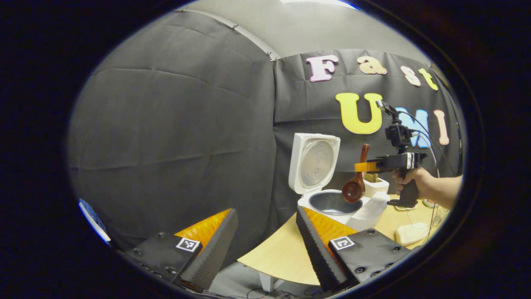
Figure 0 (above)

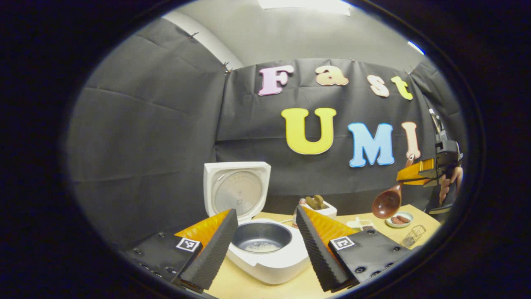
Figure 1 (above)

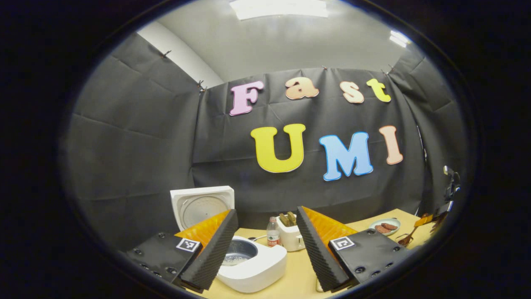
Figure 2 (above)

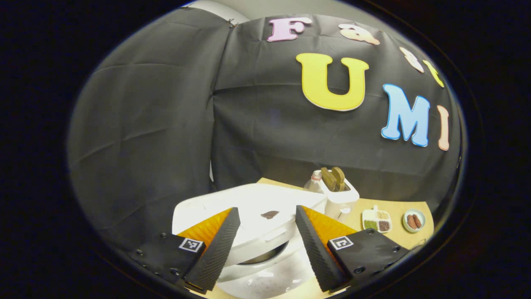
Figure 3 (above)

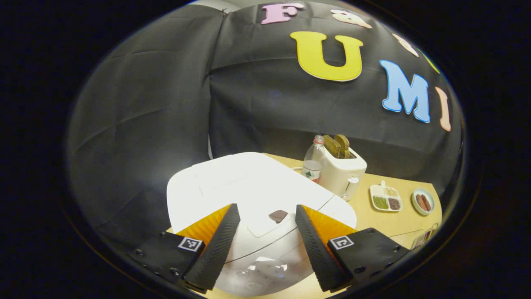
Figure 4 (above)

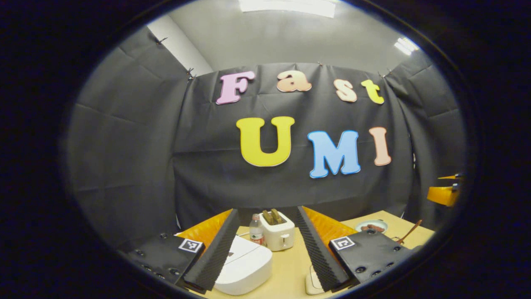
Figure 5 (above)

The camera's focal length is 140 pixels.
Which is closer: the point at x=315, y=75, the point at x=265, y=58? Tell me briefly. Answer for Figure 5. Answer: The point at x=315, y=75, by the look of it.
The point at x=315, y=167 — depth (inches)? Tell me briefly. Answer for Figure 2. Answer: Approximately 31.6 inches.
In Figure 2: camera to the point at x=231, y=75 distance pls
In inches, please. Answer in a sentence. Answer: It's roughly 97.7 inches from the lens.
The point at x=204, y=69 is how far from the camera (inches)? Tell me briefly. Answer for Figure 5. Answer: Depth: 80.1 inches.
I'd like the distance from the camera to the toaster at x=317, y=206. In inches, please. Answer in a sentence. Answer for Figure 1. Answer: I'd say 22.9 inches.
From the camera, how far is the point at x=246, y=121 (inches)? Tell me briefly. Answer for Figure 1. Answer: Roughly 38.8 inches from the viewpoint.
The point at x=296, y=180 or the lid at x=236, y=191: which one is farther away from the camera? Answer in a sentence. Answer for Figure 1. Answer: The point at x=296, y=180 sits farther back.
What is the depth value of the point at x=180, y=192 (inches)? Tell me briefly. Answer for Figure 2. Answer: Around 14.0 inches.
